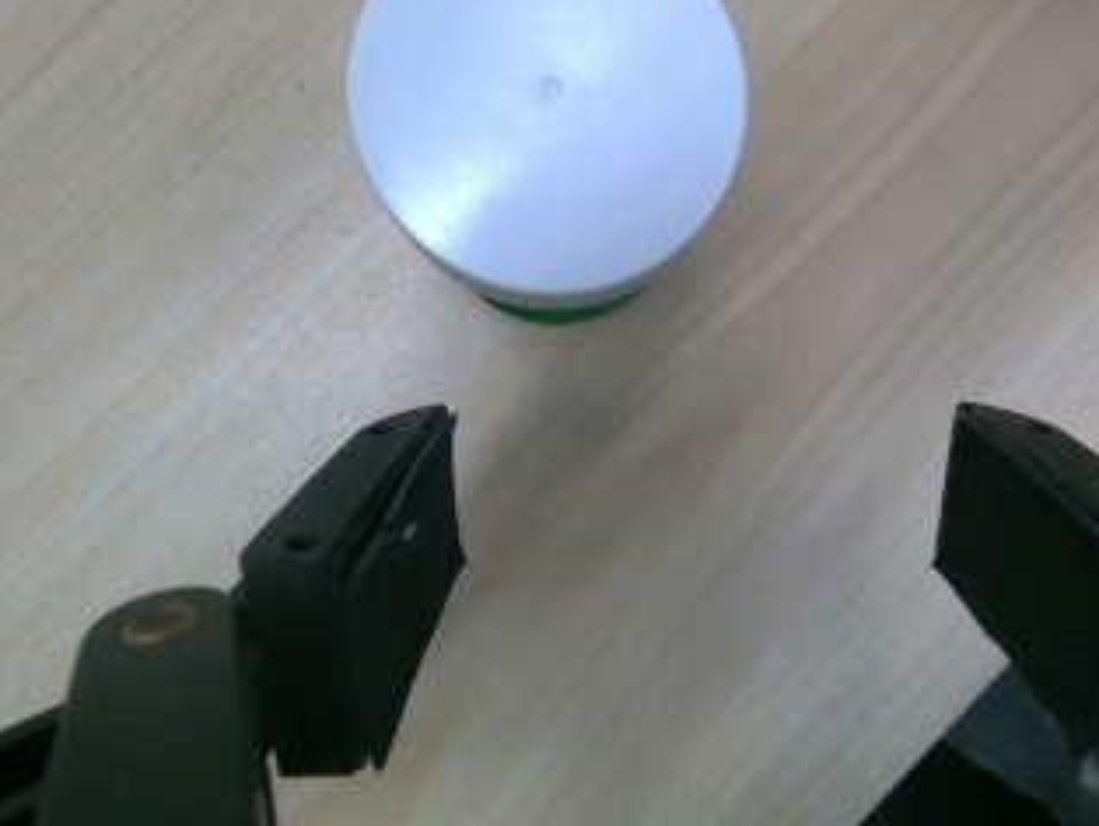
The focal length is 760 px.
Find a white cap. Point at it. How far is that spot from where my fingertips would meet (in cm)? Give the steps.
Where the fingertips would meet: pixel (691, 456), depth ≈ 11.4 cm
White cap: pixel (547, 99), depth ≈ 7.6 cm
Ahead = object depth - fingertip depth = 7.6 - 11.4 = -3.8 cm
Right of the fingertips ≈ -1.8 cm
Down from the fingertips ≈ -3.8 cm
Total distance = √(ahead² + right² + down²) = √((-3.8)² + (-1.8)² + (-3.8)²) = 5.7 cm
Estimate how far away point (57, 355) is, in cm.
12.3
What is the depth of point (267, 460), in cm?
12.7
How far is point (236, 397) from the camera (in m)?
0.13
